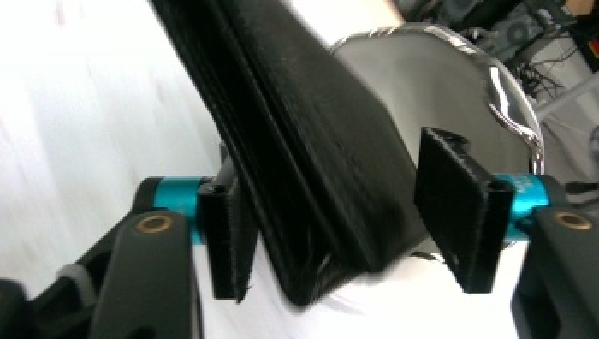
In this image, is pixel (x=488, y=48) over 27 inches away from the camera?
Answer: Yep.
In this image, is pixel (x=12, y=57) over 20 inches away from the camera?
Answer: Nope.
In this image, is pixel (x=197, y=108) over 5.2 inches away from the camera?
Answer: Yep.
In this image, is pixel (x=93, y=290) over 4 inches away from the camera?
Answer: Nope.
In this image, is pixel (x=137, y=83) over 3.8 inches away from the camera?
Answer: Yep.
